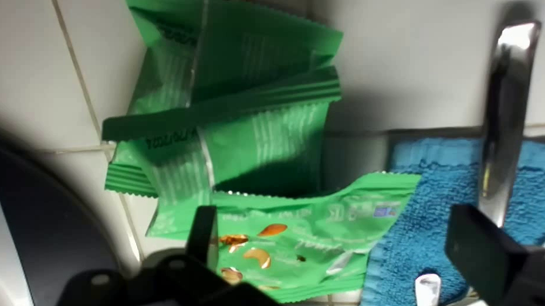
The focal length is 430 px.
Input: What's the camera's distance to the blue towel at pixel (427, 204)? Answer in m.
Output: 0.205 m.
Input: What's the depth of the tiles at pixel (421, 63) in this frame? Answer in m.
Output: 0.180 m.
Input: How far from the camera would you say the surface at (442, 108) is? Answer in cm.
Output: 18.8 cm.
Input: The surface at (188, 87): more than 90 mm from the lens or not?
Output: Yes.
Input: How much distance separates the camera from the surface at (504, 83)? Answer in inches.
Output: 6.9 in.
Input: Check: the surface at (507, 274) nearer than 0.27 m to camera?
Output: Yes.
